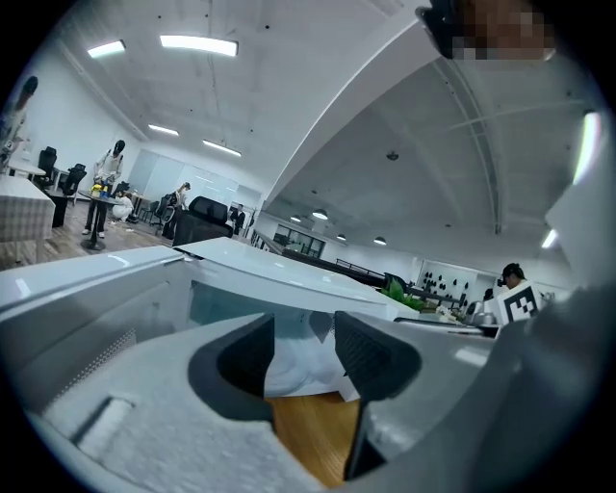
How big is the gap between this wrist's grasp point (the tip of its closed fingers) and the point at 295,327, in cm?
38.2

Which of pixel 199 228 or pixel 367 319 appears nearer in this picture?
pixel 367 319

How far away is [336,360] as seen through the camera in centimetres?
25.3

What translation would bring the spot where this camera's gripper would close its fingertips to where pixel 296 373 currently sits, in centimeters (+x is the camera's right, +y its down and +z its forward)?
(-3.1, 22.1, 13.7)

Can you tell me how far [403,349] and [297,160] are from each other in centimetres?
216.5

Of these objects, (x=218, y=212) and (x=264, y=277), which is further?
(x=218, y=212)

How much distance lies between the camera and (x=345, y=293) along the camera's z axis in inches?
9.16

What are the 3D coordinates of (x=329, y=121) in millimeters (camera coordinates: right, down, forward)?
(188, -1051, 1029)

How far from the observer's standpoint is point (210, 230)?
110.8 centimetres

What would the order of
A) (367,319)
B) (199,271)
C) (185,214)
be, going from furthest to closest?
(185,214)
(199,271)
(367,319)

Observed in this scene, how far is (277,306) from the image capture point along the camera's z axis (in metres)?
0.442

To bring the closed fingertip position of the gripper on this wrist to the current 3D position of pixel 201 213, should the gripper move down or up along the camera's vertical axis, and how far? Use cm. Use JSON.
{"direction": "up", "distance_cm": 31.2}

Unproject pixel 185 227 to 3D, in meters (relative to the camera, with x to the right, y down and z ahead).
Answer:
(-1.026, -0.133, 1.002)

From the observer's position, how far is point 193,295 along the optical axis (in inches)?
6.68

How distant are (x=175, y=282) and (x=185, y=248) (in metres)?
0.042

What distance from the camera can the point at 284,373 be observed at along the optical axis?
0.780ft

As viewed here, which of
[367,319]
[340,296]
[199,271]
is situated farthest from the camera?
[340,296]

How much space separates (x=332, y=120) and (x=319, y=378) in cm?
154.8

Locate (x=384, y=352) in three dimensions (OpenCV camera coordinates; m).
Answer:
(0.033, 0.047, 0.049)

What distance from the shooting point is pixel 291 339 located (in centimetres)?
36.3

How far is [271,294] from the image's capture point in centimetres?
18.0

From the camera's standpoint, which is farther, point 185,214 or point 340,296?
point 185,214

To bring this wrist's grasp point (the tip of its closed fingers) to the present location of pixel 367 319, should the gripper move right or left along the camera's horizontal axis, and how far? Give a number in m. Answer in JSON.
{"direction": "right", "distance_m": 0.025}

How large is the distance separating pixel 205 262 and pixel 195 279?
26 millimetres

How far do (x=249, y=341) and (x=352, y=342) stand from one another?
0.056 meters

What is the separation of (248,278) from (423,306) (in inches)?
20.34

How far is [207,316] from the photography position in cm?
29.9
